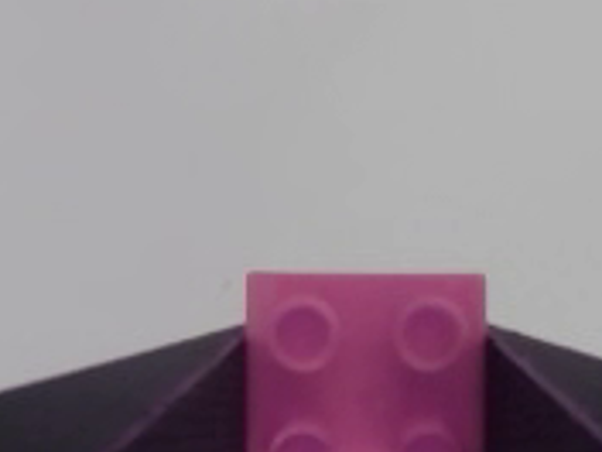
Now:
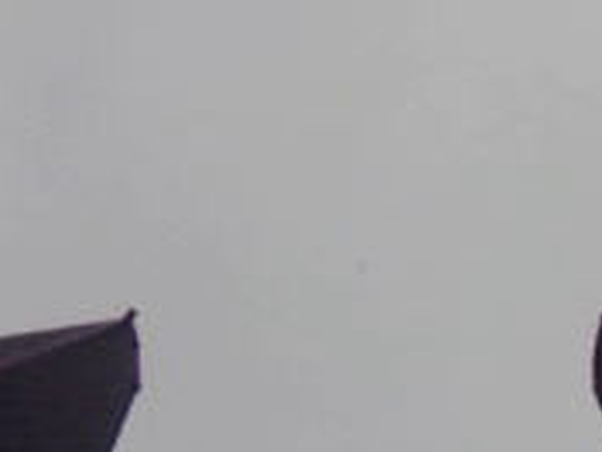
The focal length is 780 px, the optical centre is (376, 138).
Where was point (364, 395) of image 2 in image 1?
hidden
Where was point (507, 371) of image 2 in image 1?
hidden
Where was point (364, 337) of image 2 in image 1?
hidden
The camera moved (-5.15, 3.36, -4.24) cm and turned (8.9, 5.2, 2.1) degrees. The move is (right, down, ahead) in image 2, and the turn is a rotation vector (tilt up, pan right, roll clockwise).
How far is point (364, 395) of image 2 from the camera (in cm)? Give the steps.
Match in image 1: hidden, so can't triangulate
Depth ≈ 21.5 cm
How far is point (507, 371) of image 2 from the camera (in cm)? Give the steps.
Match in image 1: hidden, so can't triangulate
Depth ≈ 22.5 cm
